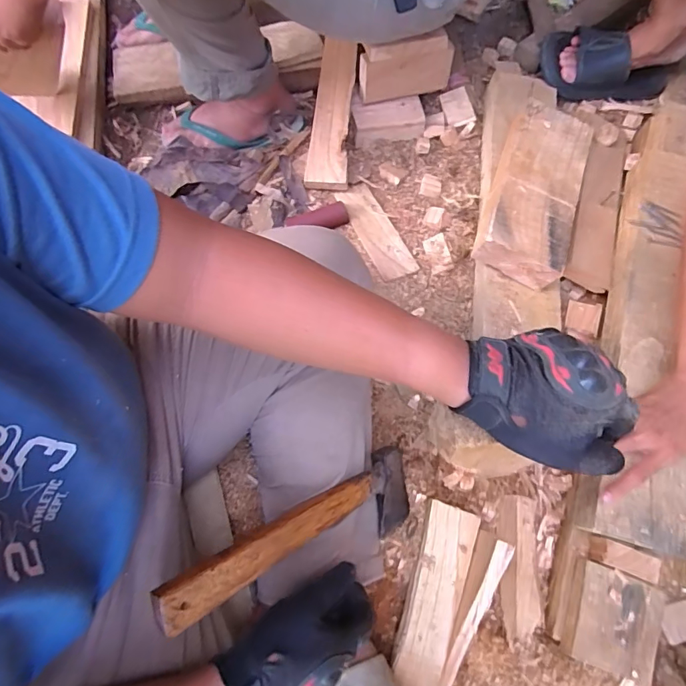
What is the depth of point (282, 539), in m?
0.452
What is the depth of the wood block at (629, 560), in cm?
51.8
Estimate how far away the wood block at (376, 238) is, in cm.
75.0
